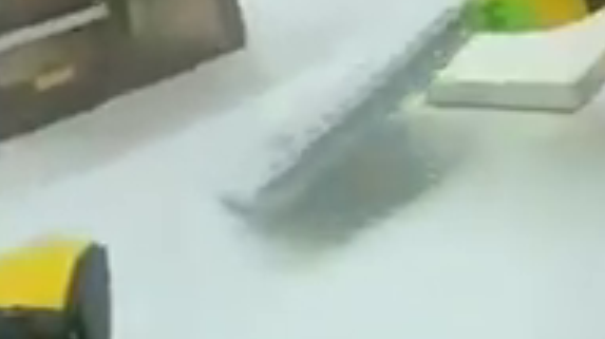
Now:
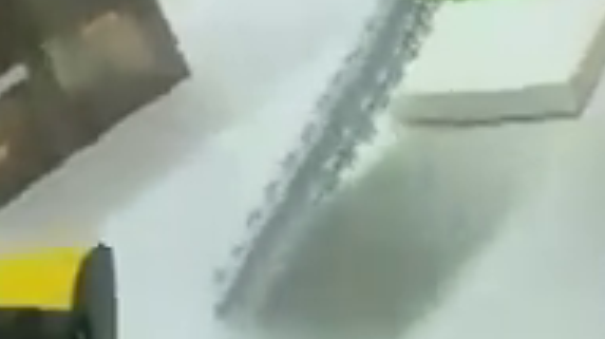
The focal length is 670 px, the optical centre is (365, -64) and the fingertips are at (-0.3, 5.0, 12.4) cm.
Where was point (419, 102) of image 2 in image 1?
[444, 90]
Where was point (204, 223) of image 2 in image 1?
[235, 163]
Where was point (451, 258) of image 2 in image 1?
[451, 200]
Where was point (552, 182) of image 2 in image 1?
[542, 158]
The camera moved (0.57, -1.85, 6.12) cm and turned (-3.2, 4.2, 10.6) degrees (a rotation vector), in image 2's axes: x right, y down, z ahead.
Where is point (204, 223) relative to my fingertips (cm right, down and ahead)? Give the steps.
In image 1: (235, 163)
Lens distortion: too large to triangulate
Depth ≈ 26.5 cm
Right of the camera ≈ -7.0 cm
Down from the camera ≈ 12.4 cm
From the fingertips = (right, down, depth) - fingertips = (-7.0, 12.4, 26.5) - (-0.3, 5.0, 12.4) = (-6.7, 7.4, 14.1) cm
Between the fingers? no
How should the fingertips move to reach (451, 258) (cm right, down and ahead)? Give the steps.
In image 1: (451, 200)
Lens distortion: too large to triangulate
Depth ≈ 18.4 cm
Right of the camera ≈ 2.6 cm
Down from the camera ≈ 9.7 cm
From the fingertips = (right, down, depth) - fingertips = (2.6, 9.7, 18.4) - (-0.3, 5.0, 12.4) = (2.9, 4.7, 6.0) cm
Between the fingers? no
